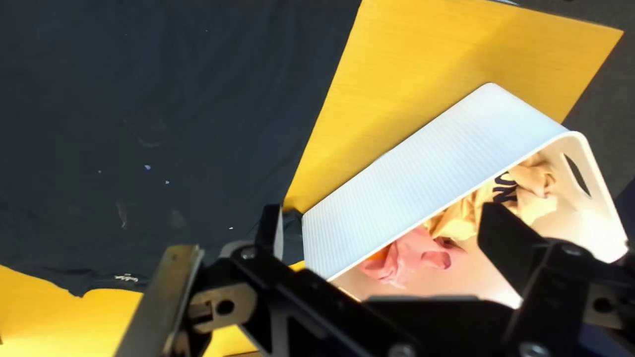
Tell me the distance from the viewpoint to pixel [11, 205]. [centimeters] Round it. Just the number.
53
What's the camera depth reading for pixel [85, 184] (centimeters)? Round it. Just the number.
53
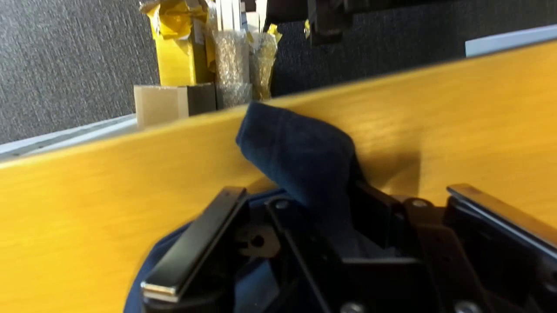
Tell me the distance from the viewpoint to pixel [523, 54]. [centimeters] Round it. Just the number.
15
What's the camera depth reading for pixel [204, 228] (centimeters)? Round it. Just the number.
11
